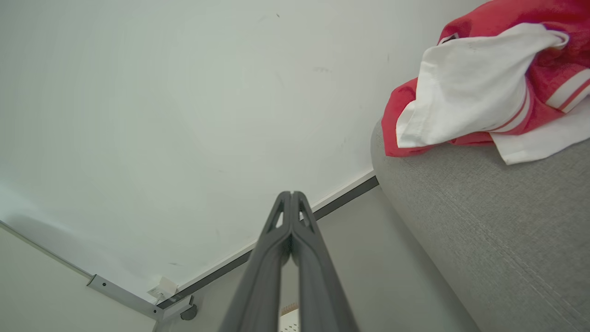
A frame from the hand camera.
Between the point at column 352, row 273 and the dark baseboard strip @ column 345, row 197, which is at greater depth?
The dark baseboard strip @ column 345, row 197
What's the distance to the red-and-white clothing @ column 484, row 83 from the camera position? Measure in meters.
0.17 m
What is the depth separation between the grey seat @ column 484, row 240 and the grey floor @ column 368, row 267, the farther of the two? Measure in meters.
0.41 m
